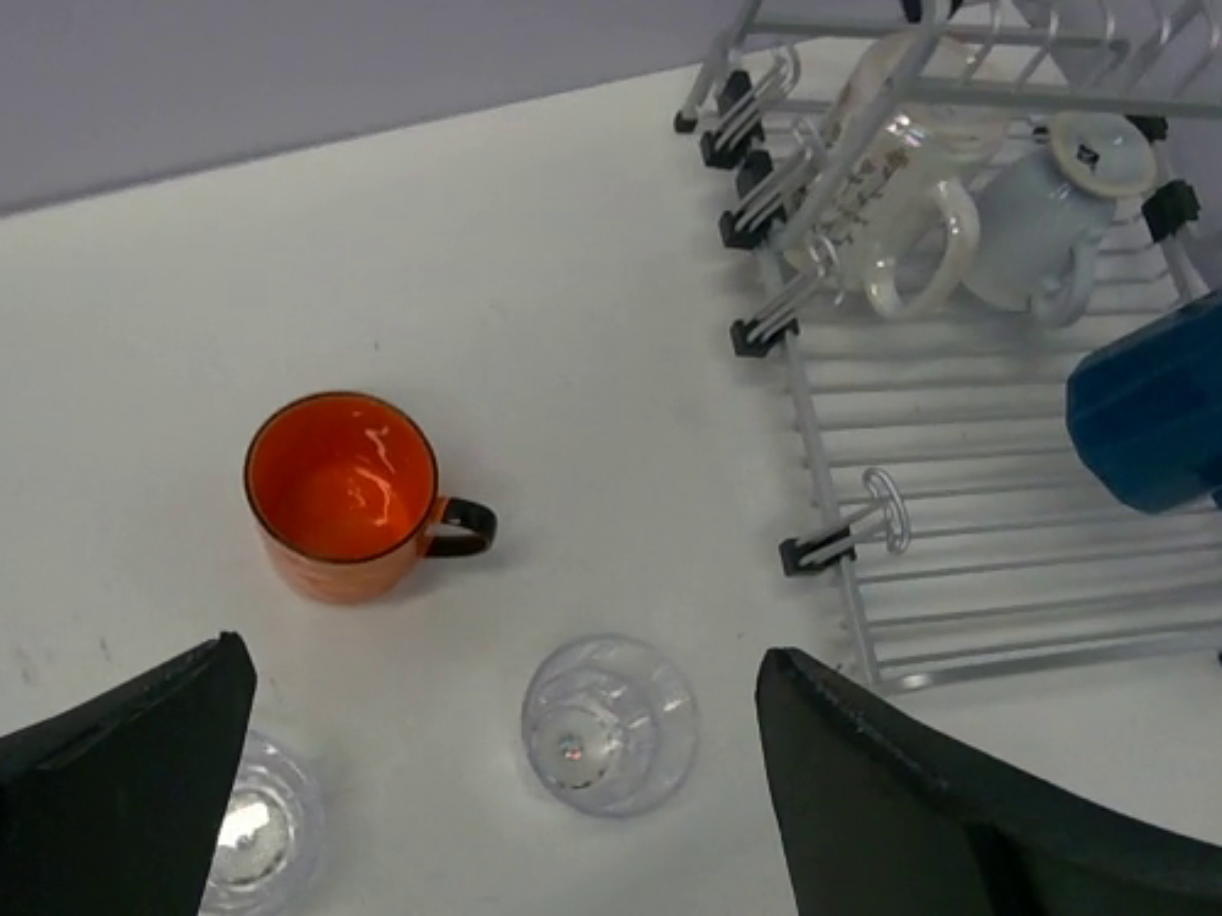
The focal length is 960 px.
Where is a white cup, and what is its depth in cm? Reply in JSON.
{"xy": [1049, 206], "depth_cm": 54.9}
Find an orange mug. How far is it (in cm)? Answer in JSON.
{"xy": [348, 505], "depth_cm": 53.0}
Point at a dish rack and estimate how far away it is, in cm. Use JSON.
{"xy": [1027, 574], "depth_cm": 60.6}
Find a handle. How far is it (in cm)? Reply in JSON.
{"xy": [456, 513], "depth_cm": 46.7}
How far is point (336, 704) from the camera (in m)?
0.500
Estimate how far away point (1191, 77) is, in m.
0.572
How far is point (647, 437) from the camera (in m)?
0.585
